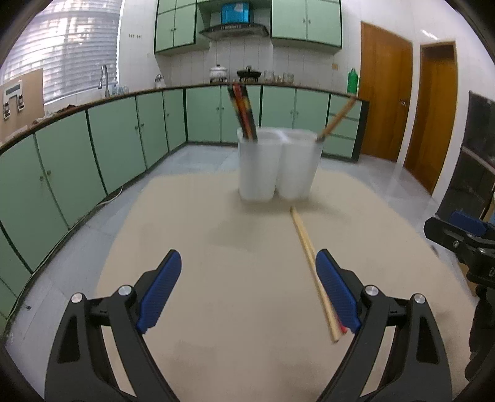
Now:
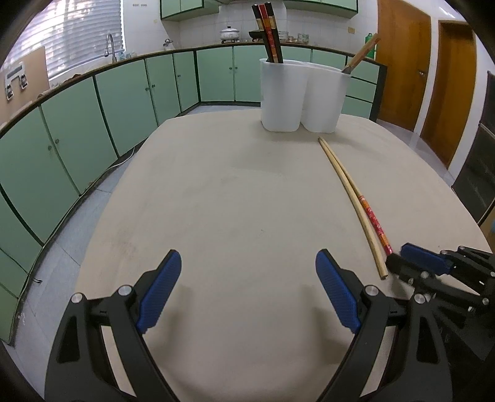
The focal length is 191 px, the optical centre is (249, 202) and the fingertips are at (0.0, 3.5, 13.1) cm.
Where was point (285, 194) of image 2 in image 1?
[254, 273]
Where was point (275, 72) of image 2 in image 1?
[250, 151]
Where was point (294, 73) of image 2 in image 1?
[267, 150]
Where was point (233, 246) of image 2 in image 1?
[211, 317]
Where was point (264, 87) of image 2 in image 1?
[241, 160]
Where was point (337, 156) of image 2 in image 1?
[307, 228]
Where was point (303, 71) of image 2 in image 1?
[276, 147]
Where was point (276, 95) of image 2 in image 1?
[251, 170]
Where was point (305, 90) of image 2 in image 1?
[279, 163]
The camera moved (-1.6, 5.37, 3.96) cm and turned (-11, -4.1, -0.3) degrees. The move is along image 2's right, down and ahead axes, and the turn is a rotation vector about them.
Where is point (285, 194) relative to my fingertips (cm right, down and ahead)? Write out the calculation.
Same point in image 1: (254, 273)
Lens distortion: too large to triangulate
Depth by eye ≈ 20.3 cm
Right of the camera = (x - centre x) · depth / focal length = (285 - 249) · 20.3 / 191 = 3.8 cm
Down from the camera = (y - centre y) · depth / focal length = (194 - 202) · 20.3 / 191 = -0.9 cm
From the fingertips = (right, down, depth) - fingertips = (3.8, -0.9, 20.3) - (0.0, 3.5, 13.1) = (3.8, -4.4, 7.2) cm
Between the fingers? no
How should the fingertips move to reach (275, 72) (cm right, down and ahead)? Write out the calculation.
Same point in image 1: (250, 151)
Lens distortion: too large to triangulate
Depth by eye ≈ 23.0 cm
Right of the camera ≈ 3.8 cm
Down from the camera ≈ -19.1 cm
From the fingertips = (right, down, depth) - fingertips = (3.8, -19.1, 23.0) - (0.0, 3.5, 13.1) = (3.8, -22.6, 9.9) cm
Between the fingers? no
